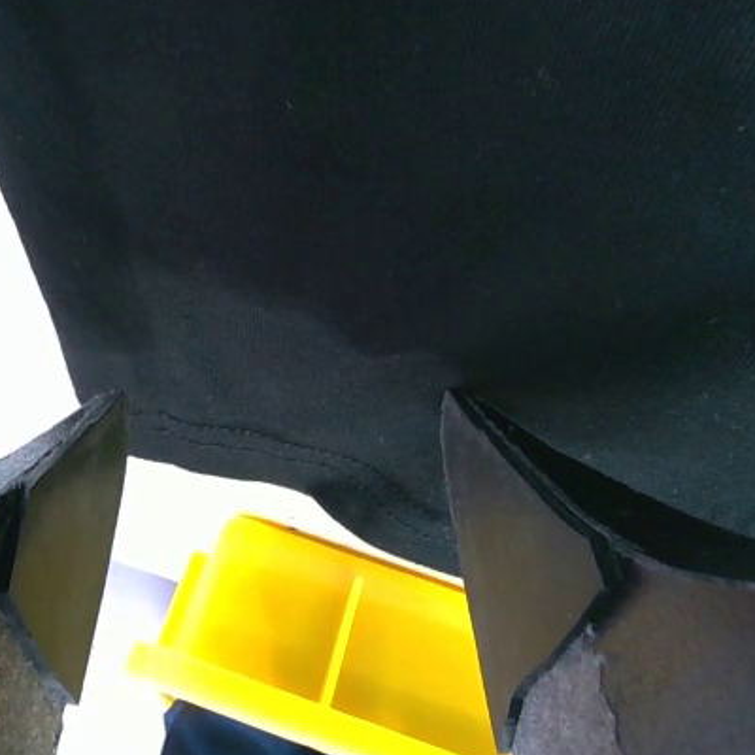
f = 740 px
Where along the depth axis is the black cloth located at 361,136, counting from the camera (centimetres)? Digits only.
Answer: 10.3
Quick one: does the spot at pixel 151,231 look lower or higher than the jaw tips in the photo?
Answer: Higher.
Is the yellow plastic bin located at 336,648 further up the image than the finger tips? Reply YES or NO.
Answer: NO.
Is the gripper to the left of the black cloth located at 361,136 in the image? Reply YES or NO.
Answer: YES.
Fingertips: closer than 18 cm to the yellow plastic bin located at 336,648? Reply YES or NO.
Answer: YES.
